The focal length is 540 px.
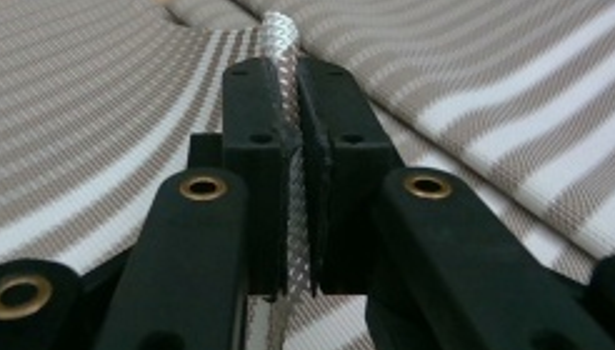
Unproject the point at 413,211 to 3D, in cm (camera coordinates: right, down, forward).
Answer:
(1.4, 0.5, 7.4)

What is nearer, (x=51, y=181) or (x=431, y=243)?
(x=431, y=243)

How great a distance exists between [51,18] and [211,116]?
4.45 inches

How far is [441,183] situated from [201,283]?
0.039 meters

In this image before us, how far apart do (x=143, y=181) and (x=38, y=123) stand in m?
0.056

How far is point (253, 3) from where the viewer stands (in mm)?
264

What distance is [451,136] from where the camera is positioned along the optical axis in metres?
0.216

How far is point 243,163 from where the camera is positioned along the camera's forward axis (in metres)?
0.082

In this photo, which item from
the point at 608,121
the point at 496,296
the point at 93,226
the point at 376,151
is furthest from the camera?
the point at 608,121

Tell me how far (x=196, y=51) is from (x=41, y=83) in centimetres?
7.4

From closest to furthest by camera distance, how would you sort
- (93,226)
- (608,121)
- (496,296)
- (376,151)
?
(496,296) → (376,151) → (93,226) → (608,121)

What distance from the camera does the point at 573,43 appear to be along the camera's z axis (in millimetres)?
295

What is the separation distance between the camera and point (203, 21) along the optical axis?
0.266m

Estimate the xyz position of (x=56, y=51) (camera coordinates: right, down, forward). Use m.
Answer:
(-0.123, -0.060, 0.250)

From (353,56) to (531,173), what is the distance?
87 millimetres

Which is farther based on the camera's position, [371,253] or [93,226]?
[93,226]

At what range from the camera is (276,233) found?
0.284 ft

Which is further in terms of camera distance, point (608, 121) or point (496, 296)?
point (608, 121)

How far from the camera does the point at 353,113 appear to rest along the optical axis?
0.305ft

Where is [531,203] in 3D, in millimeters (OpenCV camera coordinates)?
(78, 10, 202)

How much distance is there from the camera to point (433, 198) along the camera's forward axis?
7.7 centimetres

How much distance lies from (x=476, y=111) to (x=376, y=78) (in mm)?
43

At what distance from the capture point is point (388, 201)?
0.254 ft
